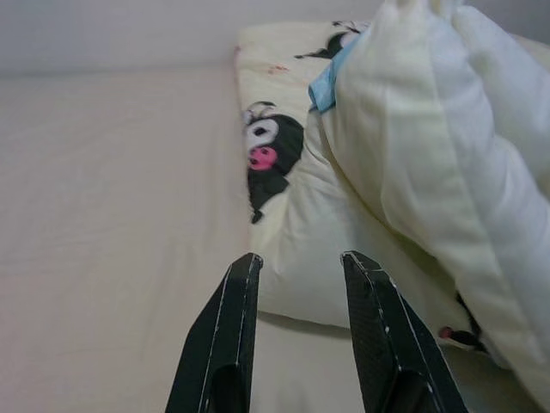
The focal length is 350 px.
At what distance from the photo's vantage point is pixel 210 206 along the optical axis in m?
0.485

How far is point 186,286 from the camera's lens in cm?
38.5

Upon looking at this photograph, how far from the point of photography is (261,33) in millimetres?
859

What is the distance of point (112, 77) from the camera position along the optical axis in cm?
86.8

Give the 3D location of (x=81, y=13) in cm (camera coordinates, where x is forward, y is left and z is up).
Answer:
(82.1, 45.3, 44.9)

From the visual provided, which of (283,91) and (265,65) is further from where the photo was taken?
(265,65)

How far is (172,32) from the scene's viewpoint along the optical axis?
2.838 ft

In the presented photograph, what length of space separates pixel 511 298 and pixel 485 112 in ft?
0.351

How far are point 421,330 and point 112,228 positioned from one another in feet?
1.486

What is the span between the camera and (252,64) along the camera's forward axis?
30.65 inches

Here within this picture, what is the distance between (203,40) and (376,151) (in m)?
0.800

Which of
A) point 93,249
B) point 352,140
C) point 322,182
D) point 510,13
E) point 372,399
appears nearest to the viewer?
point 372,399

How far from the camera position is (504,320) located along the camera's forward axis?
0.205 metres

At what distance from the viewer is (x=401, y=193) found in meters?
0.213

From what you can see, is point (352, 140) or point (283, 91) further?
point (283, 91)

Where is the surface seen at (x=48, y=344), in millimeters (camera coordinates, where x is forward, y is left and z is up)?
(340, 219, -134)

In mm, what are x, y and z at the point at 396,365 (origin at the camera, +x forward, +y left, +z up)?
(68, -23, -31)

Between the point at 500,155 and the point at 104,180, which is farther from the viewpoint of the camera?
the point at 104,180

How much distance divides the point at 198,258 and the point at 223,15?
27.17 inches

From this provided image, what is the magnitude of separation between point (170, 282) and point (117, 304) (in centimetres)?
5.7

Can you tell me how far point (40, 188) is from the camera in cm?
53.1

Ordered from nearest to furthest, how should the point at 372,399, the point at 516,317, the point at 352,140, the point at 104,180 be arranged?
the point at 372,399 < the point at 516,317 < the point at 352,140 < the point at 104,180

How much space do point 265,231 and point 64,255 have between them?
0.249m
